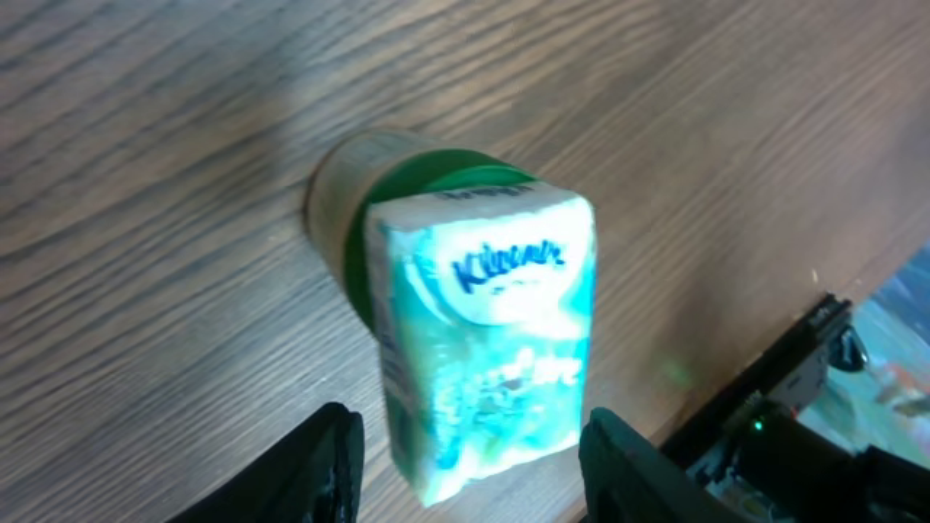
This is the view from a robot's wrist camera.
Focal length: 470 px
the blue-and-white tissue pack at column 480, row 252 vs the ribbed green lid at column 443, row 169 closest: The blue-and-white tissue pack
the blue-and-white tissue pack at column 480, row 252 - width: 5.4 cm
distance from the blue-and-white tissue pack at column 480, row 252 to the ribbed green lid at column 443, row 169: 3.1 cm
